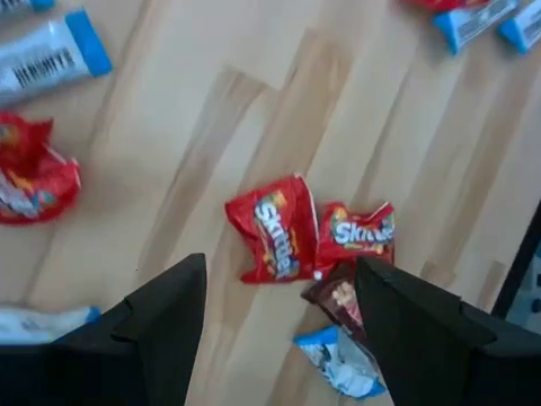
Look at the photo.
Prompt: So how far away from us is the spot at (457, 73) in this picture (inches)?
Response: The camera is 11.9 in from the spot at (457, 73).

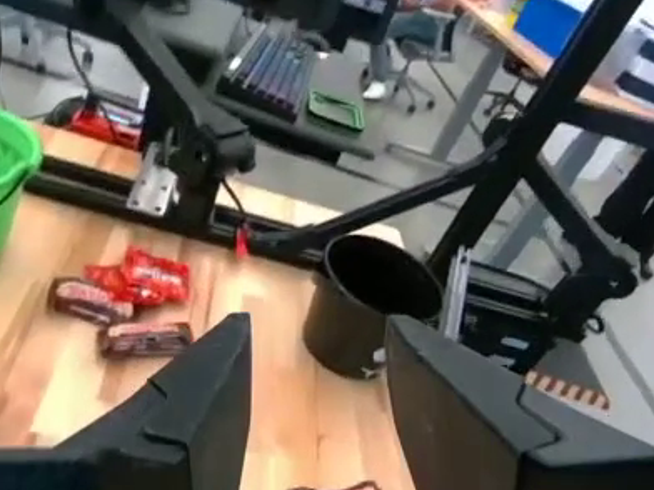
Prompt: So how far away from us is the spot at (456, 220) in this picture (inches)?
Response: The camera is 29.6 in from the spot at (456, 220).

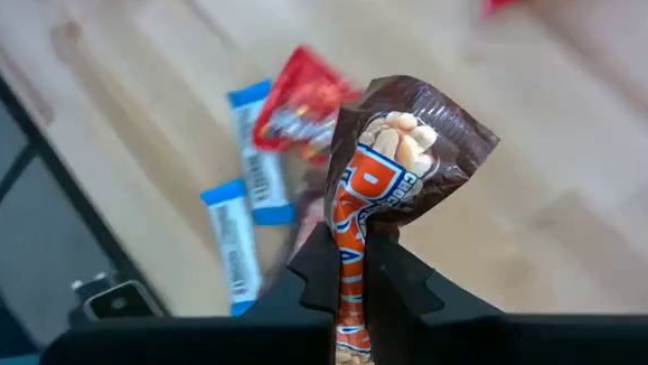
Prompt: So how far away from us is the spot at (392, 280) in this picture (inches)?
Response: The camera is 2.9 in from the spot at (392, 280).

